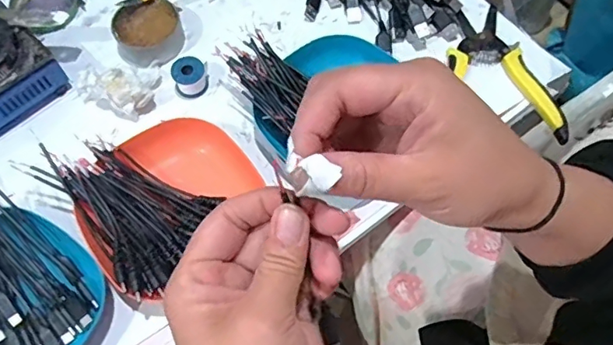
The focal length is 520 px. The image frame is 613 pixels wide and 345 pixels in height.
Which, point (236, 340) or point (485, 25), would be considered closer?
point (236, 340)

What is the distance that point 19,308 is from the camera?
387mm

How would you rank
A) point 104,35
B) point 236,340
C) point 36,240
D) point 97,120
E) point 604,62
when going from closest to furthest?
point 236,340
point 36,240
point 97,120
point 104,35
point 604,62

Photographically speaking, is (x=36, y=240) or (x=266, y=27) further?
(x=266, y=27)

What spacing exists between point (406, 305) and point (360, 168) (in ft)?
1.012

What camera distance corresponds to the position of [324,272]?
238mm

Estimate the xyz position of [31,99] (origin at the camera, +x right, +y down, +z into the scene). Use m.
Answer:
(-0.246, -0.065, 0.465)

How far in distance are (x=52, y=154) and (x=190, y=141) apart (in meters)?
0.108

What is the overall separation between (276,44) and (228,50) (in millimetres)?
71

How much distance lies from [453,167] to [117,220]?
0.278 meters

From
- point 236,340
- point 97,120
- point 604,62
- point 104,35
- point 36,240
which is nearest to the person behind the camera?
point 236,340

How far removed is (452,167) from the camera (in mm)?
226

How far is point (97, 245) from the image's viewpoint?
396 mm

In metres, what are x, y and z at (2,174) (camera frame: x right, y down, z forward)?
(-0.257, 0.002, 0.439)

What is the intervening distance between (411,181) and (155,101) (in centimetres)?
32.7

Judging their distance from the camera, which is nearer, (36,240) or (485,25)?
(36,240)

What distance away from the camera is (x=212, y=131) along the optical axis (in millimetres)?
438

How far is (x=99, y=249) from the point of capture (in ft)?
1.293

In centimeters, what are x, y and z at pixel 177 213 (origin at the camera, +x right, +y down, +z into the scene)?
(-10.3, 3.3, 41.7)

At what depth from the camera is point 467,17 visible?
52.9 cm

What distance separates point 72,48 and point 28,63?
0.216 ft

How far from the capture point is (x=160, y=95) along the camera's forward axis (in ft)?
1.602

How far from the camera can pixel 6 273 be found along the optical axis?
394 mm
